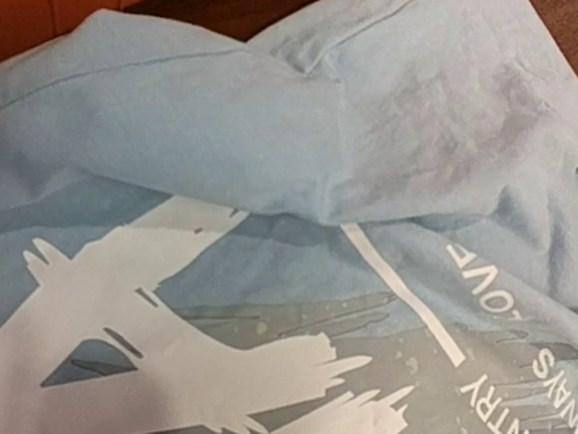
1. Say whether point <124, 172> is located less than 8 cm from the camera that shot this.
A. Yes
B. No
B
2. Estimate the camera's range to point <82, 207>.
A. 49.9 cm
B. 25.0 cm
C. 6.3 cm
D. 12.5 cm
D
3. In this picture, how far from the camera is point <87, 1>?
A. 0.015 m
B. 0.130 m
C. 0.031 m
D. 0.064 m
B
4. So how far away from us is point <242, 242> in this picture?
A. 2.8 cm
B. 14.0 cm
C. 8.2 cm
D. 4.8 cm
B
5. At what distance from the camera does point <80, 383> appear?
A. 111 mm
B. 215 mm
A
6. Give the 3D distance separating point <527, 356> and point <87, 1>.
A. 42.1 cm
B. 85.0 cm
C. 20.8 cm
C
